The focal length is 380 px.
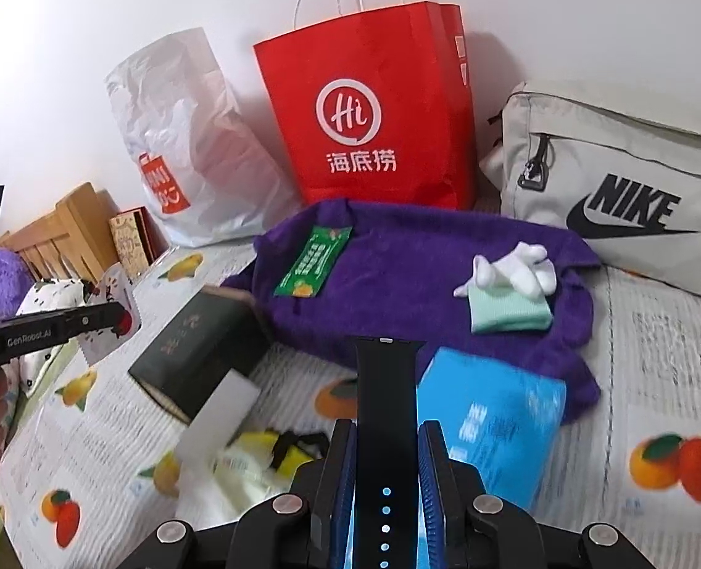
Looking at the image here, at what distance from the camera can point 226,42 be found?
1.743 ft

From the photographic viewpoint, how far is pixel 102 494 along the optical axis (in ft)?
0.861

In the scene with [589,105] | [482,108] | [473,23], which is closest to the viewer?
[589,105]

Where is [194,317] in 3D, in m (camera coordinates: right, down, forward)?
(-0.143, 0.026, 0.328)

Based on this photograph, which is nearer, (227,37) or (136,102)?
(136,102)

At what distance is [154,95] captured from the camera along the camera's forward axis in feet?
1.339

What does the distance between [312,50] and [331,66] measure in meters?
0.032

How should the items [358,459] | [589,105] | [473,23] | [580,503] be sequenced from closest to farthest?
[358,459] → [580,503] → [589,105] → [473,23]

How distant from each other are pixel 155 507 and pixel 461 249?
0.395m

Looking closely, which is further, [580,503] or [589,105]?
[589,105]

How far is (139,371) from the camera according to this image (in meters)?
0.291

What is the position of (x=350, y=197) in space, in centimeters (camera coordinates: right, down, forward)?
(-0.1, -11.6, 49.6)

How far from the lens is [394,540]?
92mm

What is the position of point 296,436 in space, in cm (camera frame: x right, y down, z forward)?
(-3.8, 10.2, 24.3)

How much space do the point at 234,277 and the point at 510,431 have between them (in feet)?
1.089

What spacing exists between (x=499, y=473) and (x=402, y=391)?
8.7cm

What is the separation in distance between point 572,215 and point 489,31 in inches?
10.75

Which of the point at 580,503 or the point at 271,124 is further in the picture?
the point at 271,124

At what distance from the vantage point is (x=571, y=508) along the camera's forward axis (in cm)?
17.7

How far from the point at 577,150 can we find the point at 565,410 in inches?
10.12

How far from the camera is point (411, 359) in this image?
0.438 ft

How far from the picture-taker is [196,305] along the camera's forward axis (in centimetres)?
34.3

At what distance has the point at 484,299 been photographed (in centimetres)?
30.7
